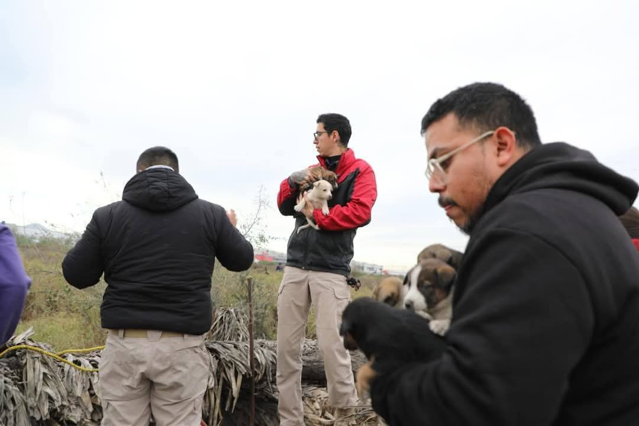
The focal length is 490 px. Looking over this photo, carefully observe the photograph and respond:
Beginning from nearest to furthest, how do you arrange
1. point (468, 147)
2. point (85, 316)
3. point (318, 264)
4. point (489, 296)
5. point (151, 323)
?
point (489, 296) < point (468, 147) < point (151, 323) < point (318, 264) < point (85, 316)

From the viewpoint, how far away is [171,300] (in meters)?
3.95

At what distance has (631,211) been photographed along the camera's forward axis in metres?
3.72

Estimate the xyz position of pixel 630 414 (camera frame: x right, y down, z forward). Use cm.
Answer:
(81, 52, 126)

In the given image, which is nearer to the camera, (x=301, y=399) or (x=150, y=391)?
(x=150, y=391)

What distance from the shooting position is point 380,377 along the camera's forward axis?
1.48 meters

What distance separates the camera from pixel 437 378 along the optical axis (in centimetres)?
126

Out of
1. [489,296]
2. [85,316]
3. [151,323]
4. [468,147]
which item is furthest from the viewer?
[85,316]

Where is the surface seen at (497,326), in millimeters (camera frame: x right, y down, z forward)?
(428, 274, 1172)

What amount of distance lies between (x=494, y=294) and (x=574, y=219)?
0.30 m

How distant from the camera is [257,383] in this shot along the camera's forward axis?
6.12 metres

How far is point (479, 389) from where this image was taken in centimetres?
116

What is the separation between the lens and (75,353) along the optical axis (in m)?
5.32

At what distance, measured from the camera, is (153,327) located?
12.7 ft

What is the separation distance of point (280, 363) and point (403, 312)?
4.00 meters

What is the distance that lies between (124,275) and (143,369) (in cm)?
76

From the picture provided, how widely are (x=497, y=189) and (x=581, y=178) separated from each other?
0.82 feet

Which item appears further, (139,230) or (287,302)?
(287,302)

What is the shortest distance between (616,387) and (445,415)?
466mm

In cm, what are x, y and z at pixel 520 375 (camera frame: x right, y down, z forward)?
(47, 38, 113)

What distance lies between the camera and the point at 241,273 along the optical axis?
31.1 ft

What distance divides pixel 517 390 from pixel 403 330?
0.44 m

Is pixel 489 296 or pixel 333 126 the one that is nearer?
pixel 489 296
